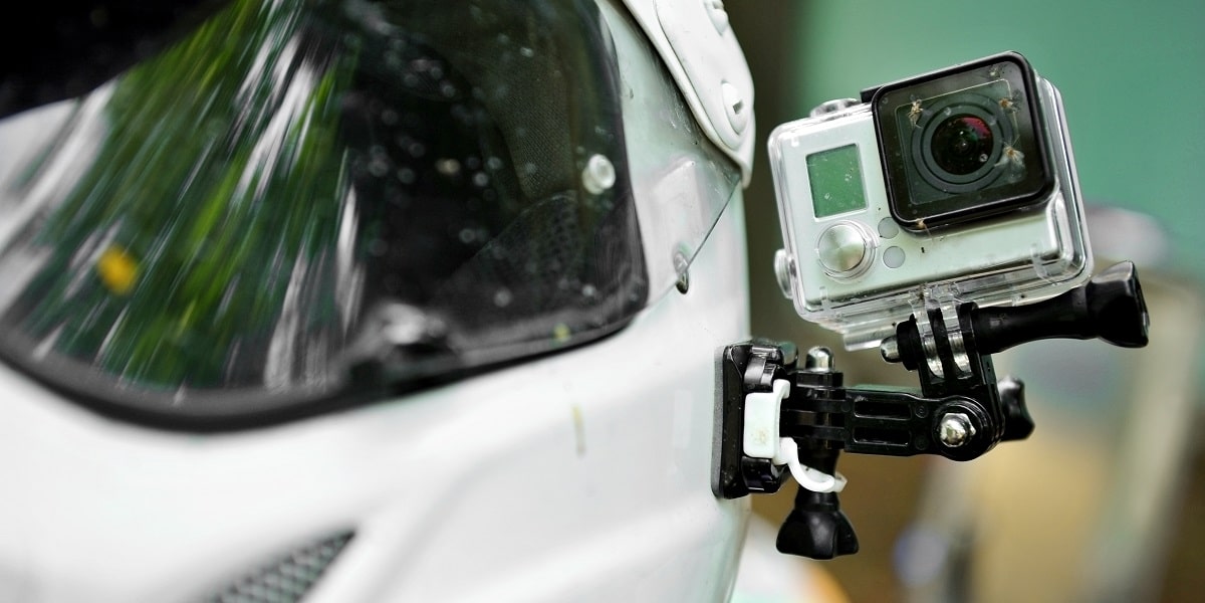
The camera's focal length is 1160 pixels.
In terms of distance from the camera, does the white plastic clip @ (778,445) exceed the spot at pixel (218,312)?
yes
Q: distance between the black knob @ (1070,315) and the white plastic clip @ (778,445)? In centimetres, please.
7 cm
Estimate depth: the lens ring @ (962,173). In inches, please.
10 in
